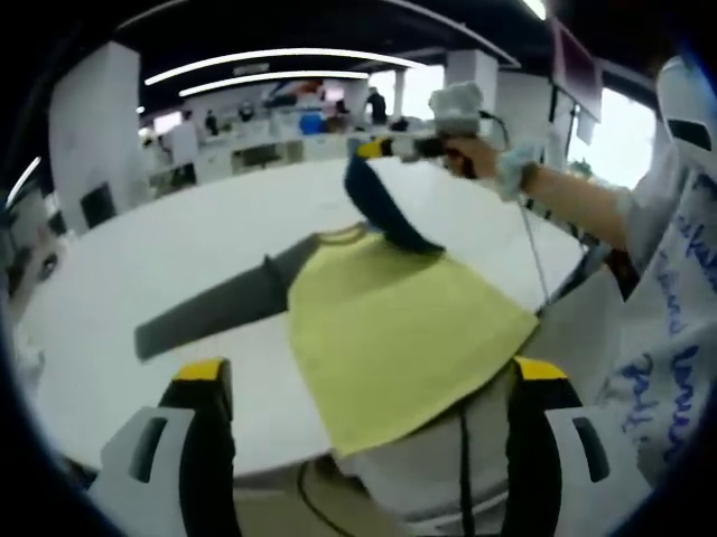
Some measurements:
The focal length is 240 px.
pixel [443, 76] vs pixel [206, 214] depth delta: 3.19 m
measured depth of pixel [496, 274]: 0.45 m
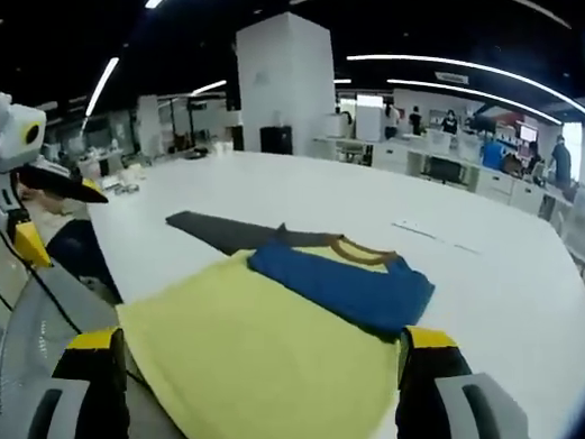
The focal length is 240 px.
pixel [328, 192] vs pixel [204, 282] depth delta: 0.43 m
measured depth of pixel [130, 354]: 0.22 m
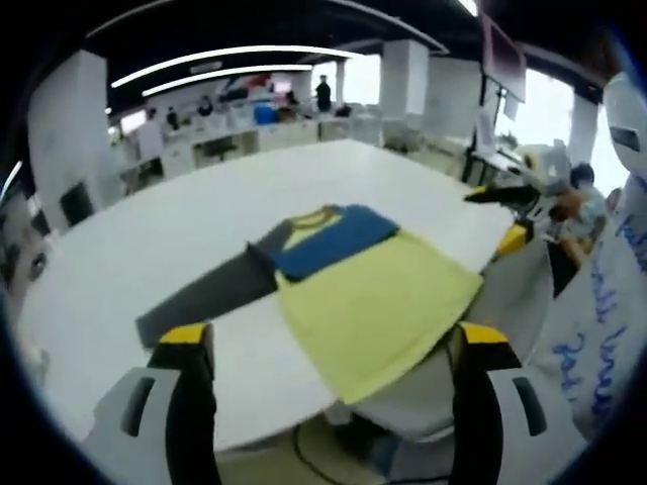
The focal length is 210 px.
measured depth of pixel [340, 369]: 0.26 m
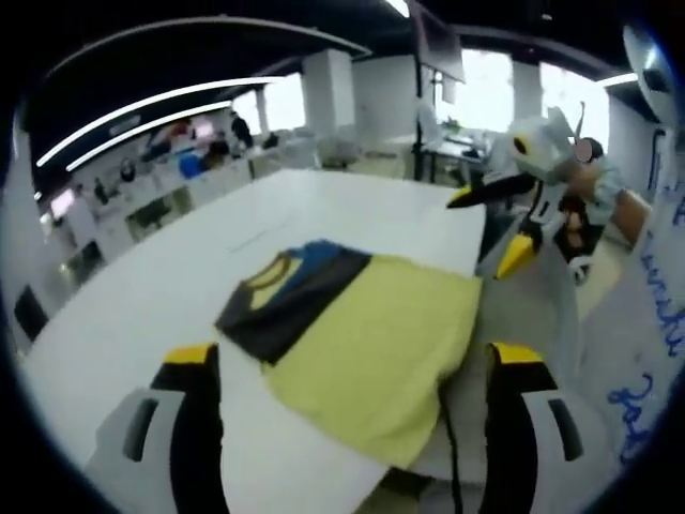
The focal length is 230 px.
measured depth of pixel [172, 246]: 0.63 m
